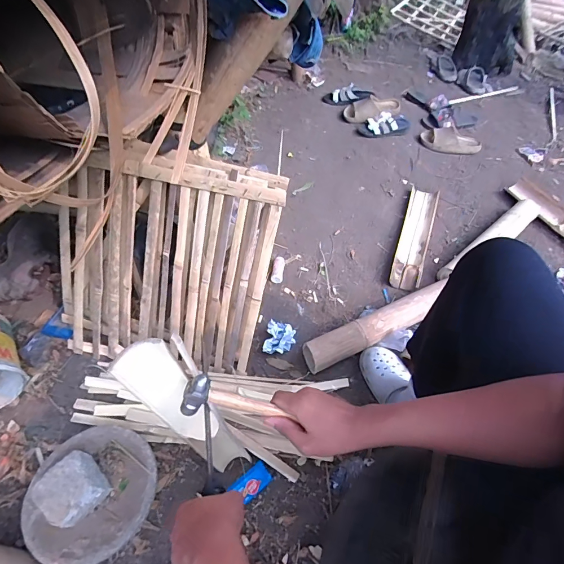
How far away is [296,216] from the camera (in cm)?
129.7

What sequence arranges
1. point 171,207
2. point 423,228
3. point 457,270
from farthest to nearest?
1. point 423,228
2. point 171,207
3. point 457,270

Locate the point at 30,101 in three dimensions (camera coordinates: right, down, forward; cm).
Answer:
(-24.7, -17.8, 37.0)

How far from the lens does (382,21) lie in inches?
79.45

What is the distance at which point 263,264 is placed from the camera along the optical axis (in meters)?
0.816

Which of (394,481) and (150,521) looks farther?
(150,521)

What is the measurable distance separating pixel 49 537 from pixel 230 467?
0.353 metres

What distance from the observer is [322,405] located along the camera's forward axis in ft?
1.449

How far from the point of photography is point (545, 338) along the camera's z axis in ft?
1.865

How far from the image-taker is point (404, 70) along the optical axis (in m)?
1.846

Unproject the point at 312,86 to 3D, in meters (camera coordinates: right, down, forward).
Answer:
(0.155, -0.964, 1.758)

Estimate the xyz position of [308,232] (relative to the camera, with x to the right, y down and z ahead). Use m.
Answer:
(0.099, -0.177, 1.260)

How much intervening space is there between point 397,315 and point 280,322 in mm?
326

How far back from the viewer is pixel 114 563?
0.707m

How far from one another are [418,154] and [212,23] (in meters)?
1.136

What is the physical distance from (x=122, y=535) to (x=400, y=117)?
1734 millimetres

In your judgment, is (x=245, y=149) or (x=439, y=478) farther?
(x=245, y=149)

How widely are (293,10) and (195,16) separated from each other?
0.546 feet

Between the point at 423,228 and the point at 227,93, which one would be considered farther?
the point at 423,228

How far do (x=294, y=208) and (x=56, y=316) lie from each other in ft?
2.705

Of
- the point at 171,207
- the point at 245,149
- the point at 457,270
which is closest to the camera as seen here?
the point at 457,270

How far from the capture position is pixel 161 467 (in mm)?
804

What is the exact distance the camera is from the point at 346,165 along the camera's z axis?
1439 mm
